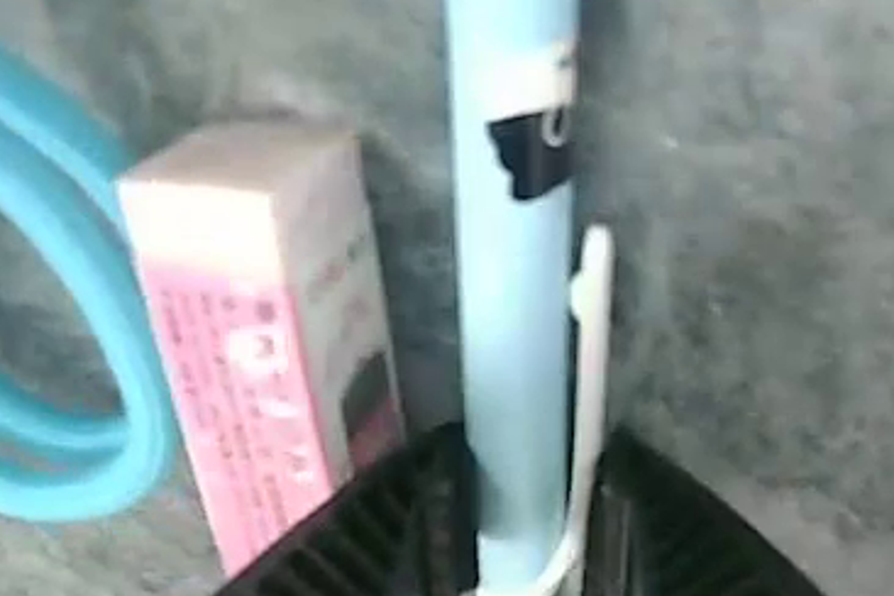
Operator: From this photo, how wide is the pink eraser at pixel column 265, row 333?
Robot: 0.8 inches
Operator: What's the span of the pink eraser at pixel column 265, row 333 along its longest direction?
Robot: 1.5 inches
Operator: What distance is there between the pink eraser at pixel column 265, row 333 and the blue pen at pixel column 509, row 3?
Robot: 1.5 inches
